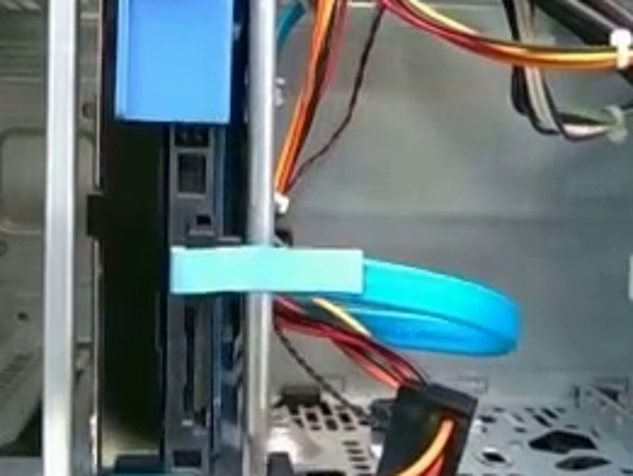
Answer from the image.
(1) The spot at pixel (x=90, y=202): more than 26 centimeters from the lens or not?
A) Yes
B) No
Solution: B)
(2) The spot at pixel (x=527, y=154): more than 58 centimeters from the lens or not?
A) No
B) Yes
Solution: A)
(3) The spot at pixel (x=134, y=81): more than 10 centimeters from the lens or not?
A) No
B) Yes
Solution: B)
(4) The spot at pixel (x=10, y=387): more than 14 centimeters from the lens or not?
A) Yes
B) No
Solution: A)
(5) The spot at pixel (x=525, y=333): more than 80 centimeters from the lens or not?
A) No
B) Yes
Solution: A)
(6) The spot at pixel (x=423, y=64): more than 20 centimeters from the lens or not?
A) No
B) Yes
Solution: B)
